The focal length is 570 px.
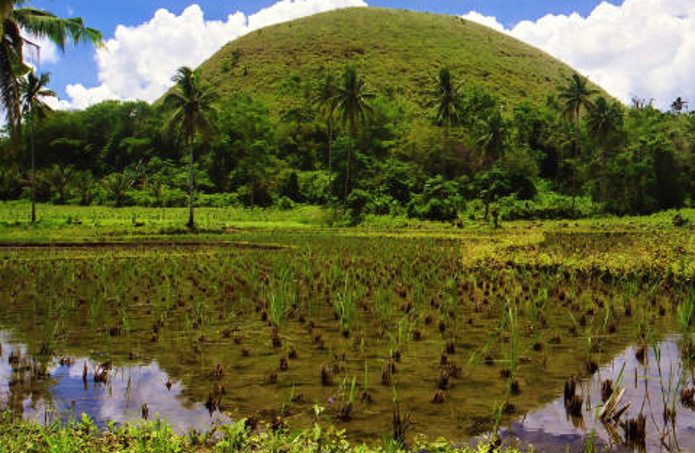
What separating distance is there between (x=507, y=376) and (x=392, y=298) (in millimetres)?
5111

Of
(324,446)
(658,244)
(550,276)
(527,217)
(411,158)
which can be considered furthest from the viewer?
(411,158)

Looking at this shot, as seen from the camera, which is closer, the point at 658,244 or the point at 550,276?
the point at 550,276

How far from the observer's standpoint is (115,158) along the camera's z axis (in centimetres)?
7407

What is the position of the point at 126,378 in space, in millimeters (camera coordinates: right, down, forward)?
(-2409, 1655, 6315)

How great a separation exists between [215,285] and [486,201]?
1468 inches

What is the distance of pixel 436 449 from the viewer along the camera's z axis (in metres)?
4.12

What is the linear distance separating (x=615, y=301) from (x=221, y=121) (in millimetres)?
62712

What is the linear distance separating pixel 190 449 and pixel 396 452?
1.43m

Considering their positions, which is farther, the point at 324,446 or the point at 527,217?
the point at 527,217

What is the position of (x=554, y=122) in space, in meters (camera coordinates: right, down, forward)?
(24.33, -12.18, 65.70)

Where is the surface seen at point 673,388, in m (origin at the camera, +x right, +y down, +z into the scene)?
(3.36, 1.66, 5.80)

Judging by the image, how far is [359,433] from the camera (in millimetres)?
4766

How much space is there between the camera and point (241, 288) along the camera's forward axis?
12.5 m

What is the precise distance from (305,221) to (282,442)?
4171cm

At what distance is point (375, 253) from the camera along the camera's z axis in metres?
20.0

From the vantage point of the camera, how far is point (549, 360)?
6.82m

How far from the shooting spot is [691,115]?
63.6 metres

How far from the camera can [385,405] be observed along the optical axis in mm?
5392

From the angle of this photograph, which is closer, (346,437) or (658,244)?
(346,437)

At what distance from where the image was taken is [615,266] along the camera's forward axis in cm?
1283

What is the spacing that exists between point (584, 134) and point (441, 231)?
3397cm

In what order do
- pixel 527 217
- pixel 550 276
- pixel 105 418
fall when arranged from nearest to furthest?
pixel 105 418 → pixel 550 276 → pixel 527 217
